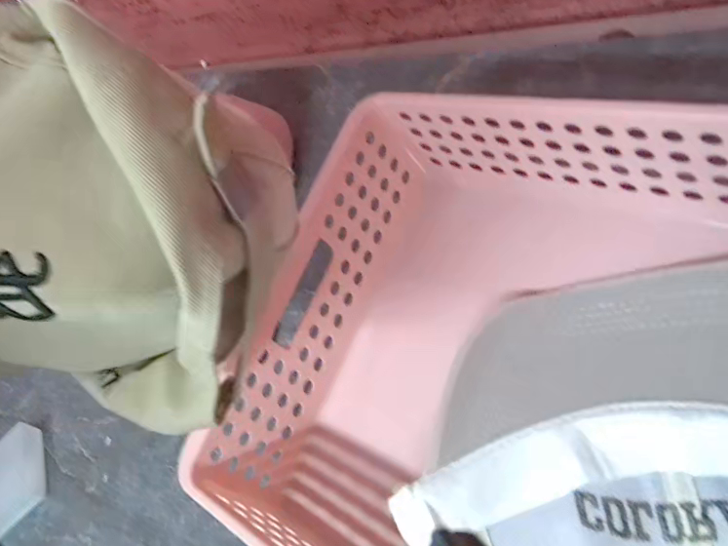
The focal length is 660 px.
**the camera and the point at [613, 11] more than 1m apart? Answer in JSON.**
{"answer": false}

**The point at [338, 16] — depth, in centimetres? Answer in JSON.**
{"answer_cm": 59.1}

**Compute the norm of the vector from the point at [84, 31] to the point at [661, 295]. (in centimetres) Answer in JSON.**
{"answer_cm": 29.5}

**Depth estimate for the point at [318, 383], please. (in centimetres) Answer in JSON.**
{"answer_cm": 44.1}

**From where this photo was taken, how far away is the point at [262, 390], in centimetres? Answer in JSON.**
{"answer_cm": 41.3}

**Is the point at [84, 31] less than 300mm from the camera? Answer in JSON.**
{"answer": true}

